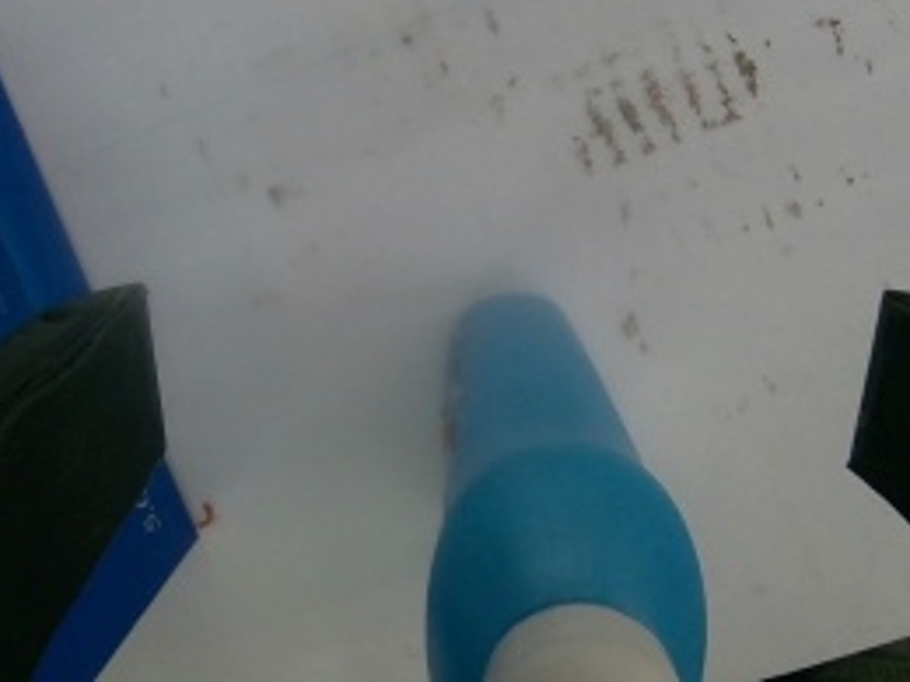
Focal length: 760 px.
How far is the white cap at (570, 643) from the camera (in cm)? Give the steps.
Physical span ≈ 2.4 cm
Edges: (502, 643), (656, 643)
Span in pixels = 656 - 502 = 154 px
Distance = focal length * physical span / span in pixels = 760 * 2.4 / 154 = 11.8 cm
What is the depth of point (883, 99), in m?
0.278
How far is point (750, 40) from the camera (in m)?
0.276
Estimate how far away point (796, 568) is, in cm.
30.8
